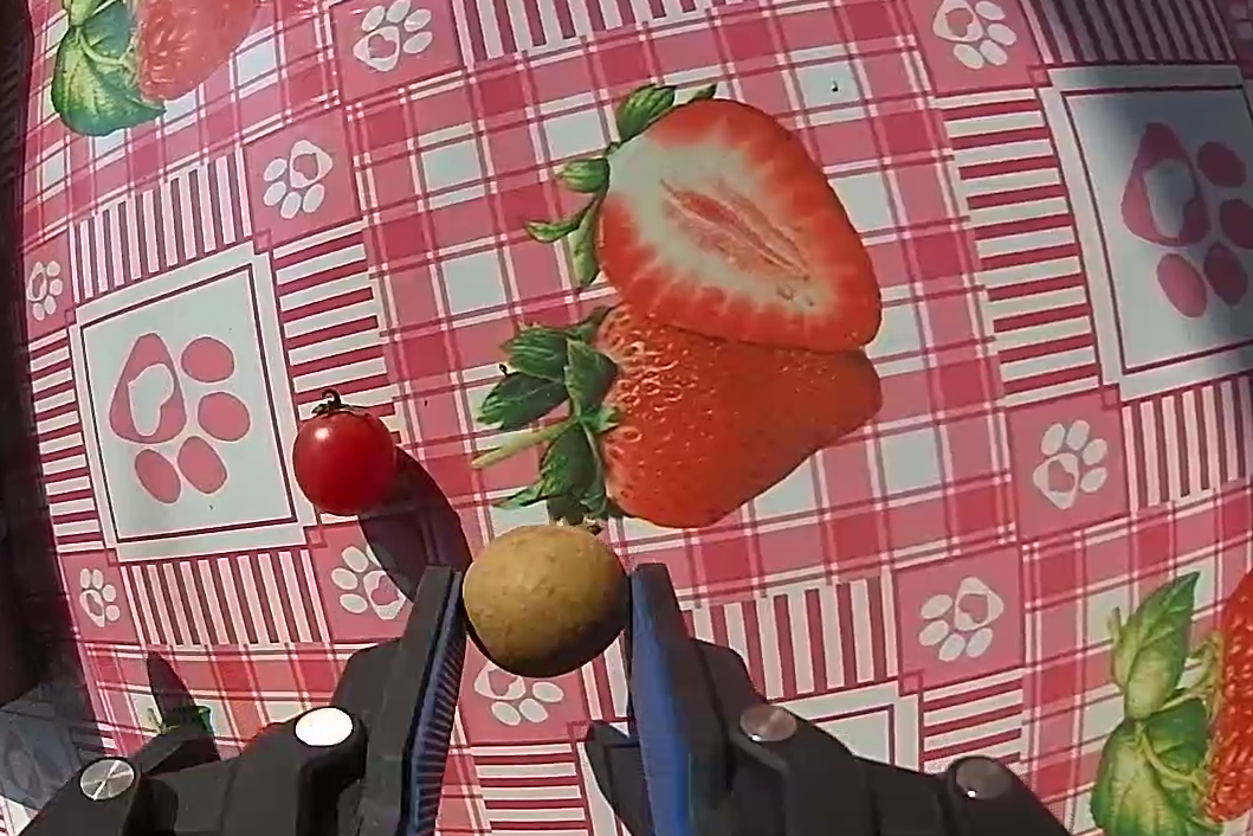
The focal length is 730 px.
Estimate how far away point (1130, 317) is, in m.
0.116
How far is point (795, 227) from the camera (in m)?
0.133
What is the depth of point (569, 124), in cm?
14.2
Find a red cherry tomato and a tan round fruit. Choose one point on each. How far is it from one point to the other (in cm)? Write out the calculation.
Red cherry tomato: at (344, 449), depth ~ 13.8 cm
Tan round fruit: at (542, 593), depth ~ 10.7 cm
Offset across the image ~ 4.3 cm
Depth offset = 13.8 - 10.7 = 3.1 cm
Distance = sqrt(offset across the image**2 + depth offset**2) = sqrt(4.3**2 + 3.1**2) = 5.3 cm
